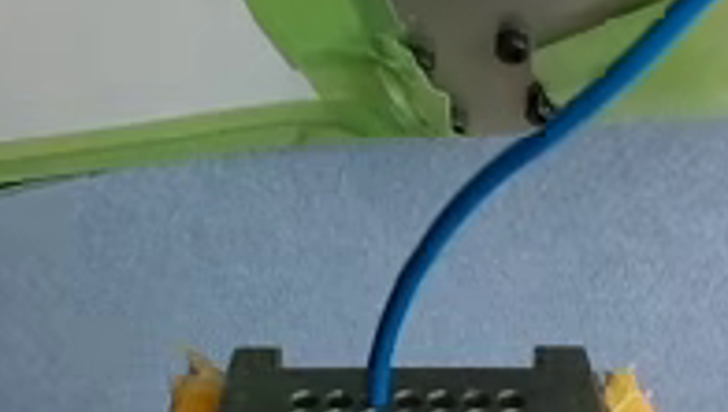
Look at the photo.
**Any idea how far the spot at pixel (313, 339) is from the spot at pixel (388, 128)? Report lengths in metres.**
0.146 m

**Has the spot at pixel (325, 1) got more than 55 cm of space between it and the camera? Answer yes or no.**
no

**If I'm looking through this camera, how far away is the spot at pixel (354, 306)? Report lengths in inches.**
19.1 in

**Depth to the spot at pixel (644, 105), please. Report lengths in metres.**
0.342 m

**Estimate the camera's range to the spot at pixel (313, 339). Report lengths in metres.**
0.499 m

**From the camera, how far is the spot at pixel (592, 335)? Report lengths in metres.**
0.495 m

